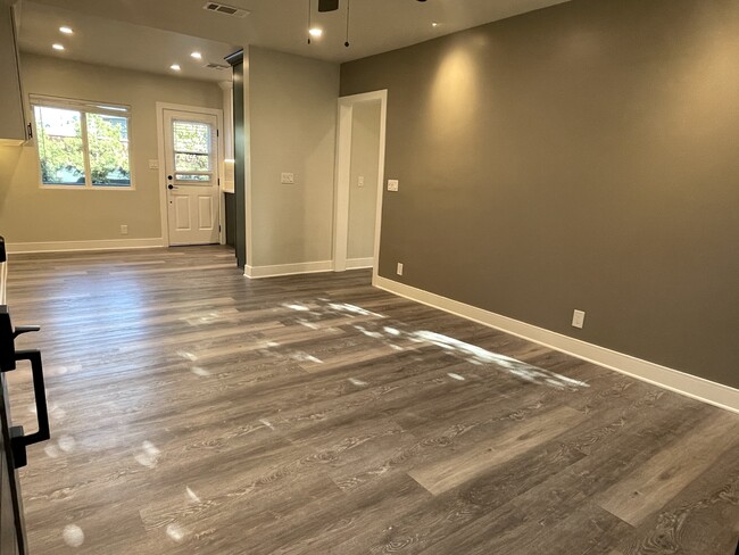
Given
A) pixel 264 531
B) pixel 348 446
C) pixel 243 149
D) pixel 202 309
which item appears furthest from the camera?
pixel 243 149

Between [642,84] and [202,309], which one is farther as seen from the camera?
[202,309]

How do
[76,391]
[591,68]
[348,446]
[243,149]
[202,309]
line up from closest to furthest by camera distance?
1. [348,446]
2. [76,391]
3. [591,68]
4. [202,309]
5. [243,149]

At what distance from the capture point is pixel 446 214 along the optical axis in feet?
14.9

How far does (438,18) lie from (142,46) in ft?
12.1

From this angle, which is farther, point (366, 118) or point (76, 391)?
point (366, 118)

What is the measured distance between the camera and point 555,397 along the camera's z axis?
2.83 m

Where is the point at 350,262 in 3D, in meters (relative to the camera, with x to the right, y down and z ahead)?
(-0.27, -0.22, 6.48)

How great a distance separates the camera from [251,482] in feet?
6.34

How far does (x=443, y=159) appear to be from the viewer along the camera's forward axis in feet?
14.7

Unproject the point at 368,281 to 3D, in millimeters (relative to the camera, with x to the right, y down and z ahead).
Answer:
(-7, 51, 5766)

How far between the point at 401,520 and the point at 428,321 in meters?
2.62

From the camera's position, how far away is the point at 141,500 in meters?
1.80

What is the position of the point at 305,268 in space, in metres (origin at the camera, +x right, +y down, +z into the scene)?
(-0.86, -0.11, 6.05)

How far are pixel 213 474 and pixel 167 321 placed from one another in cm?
223

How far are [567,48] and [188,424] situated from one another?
3.64m

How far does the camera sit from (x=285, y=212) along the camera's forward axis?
5.75 meters

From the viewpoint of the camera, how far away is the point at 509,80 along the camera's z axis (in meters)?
3.82

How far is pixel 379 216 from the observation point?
212 inches

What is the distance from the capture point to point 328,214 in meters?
6.11

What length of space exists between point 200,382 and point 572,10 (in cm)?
371

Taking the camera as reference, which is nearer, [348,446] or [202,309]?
[348,446]

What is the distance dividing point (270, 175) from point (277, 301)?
176 centimetres
